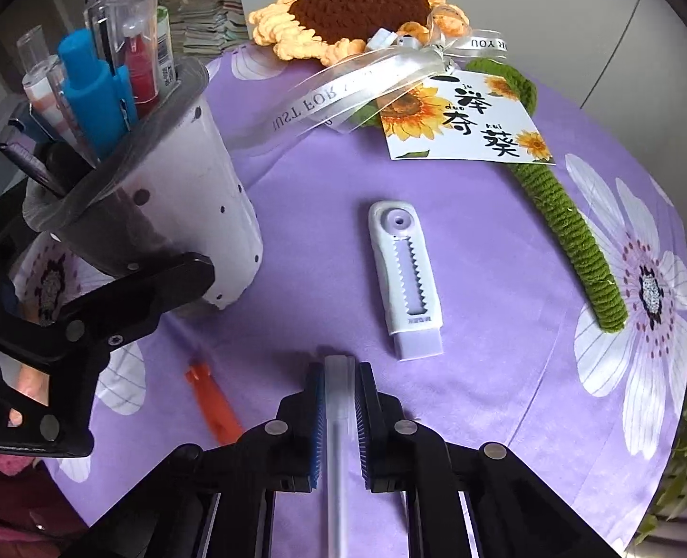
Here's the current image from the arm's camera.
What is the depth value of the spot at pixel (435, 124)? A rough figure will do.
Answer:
148 mm
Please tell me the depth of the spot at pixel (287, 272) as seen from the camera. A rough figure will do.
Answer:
144 mm
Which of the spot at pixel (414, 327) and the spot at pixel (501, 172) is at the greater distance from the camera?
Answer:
the spot at pixel (501, 172)
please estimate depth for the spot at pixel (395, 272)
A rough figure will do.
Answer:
130 mm
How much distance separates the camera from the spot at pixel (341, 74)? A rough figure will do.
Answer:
132 mm
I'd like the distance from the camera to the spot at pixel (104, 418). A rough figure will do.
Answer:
112 mm
